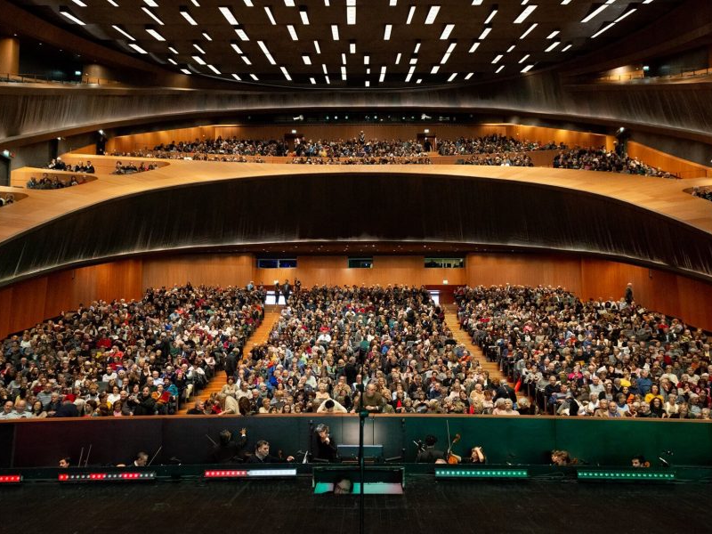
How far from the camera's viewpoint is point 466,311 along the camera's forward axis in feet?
61.5

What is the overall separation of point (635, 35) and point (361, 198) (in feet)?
35.8

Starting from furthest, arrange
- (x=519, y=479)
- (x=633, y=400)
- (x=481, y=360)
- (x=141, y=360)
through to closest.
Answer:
(x=481, y=360), (x=141, y=360), (x=633, y=400), (x=519, y=479)

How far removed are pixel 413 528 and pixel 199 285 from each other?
69.0 ft

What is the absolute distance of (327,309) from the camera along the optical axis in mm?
17402

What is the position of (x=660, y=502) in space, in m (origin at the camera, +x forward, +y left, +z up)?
(6.16, -3.22, -2.49)

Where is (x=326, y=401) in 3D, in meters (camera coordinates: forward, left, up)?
(8.15, 0.42, -1.89)

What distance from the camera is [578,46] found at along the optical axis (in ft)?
69.1

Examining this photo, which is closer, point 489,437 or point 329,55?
point 489,437

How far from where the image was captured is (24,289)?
61.5ft

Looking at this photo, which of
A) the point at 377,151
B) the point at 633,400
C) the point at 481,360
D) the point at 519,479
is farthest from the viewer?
the point at 377,151

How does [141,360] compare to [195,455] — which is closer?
[195,455]

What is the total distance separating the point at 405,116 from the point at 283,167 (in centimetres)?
928

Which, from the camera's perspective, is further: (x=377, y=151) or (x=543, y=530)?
(x=377, y=151)

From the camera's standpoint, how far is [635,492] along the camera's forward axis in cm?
646

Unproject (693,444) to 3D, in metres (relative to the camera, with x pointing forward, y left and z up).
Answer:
(7.14, -4.13, -2.17)

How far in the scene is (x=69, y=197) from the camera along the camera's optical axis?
17.5 meters

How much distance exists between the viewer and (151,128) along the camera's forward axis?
2694 cm

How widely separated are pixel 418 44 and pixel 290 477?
56.6 feet

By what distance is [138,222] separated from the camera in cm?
1975

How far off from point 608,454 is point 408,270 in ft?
63.2

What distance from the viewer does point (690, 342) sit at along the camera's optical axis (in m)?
12.8

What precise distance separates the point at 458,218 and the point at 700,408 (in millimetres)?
13962
